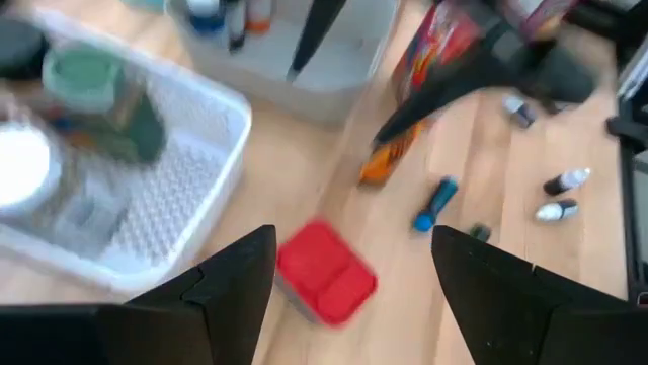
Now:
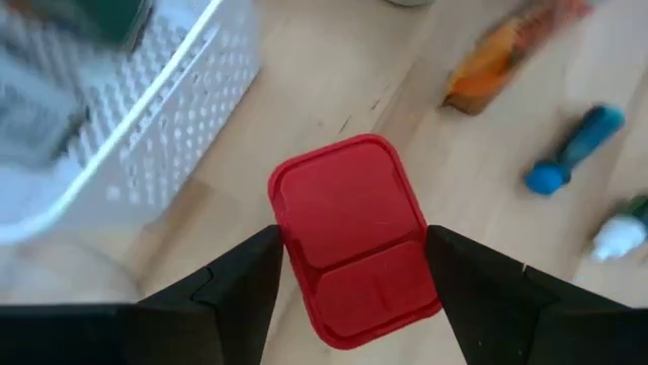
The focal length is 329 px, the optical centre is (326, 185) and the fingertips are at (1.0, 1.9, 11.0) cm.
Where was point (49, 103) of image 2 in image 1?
[110, 207]
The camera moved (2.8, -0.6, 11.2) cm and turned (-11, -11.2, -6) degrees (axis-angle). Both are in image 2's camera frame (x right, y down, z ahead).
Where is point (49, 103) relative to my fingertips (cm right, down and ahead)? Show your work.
Same point in image 1: (110, 207)
Lens distortion: small
Without the rotation = (110, 207) rotated by (11, 11.2, 6) degrees = (193, 127)
Parallax in x = 193 - 49 = 144 px
Pixels from centre = 193 - 326 = -133 px
Depth = (focal length * move right - pixels from centre * move ahead) / parallax = (329 * 2.8 - (-133) * 11.2) / 144 = (921.2 - (-1489.6)) / 144 = 2410.8 / 144 = 16.7 cm
Right of the camera ≈ -14.3 cm
Down from the camera ≈ -4.2 cm
From the fingertips = (right, down, depth) - fingertips = (-14.3, -4.2, 16.7) - (1.0, 1.9, 11.0) = (-15.3, -6.1, 5.7) cm
If I closed now, would that point be between the fingertips? no
